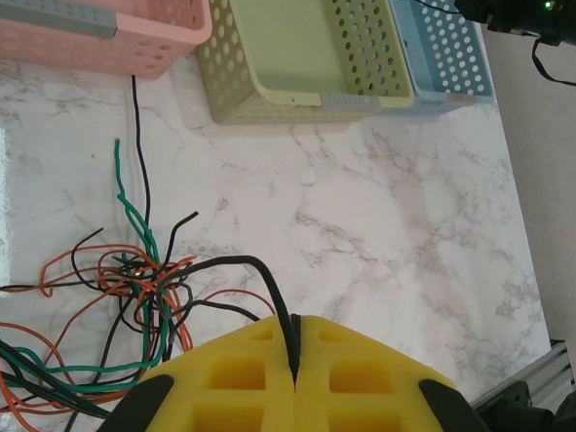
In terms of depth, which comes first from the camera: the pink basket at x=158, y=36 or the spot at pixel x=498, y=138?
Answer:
When the pink basket at x=158, y=36 and the spot at pixel x=498, y=138 are compared by distance to the camera, the closer is the pink basket at x=158, y=36.
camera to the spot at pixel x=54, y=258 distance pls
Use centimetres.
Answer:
From where the picture was taken, the spot at pixel x=54, y=258 is about 25.1 cm away.
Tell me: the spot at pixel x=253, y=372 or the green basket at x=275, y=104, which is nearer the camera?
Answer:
Checking the spot at pixel x=253, y=372 against the green basket at x=275, y=104, the one with less depth is the spot at pixel x=253, y=372.
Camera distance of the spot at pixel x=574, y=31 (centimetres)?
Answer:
The spot at pixel x=574, y=31 has a depth from the camera of 34.4 cm.
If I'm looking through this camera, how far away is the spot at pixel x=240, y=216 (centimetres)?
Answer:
From the lens, the spot at pixel x=240, y=216 is about 34.4 cm away.
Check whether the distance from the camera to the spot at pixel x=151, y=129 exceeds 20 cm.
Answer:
yes
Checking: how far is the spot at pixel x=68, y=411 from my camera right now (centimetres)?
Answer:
The distance between the camera and the spot at pixel x=68, y=411 comes out to 23.4 cm.
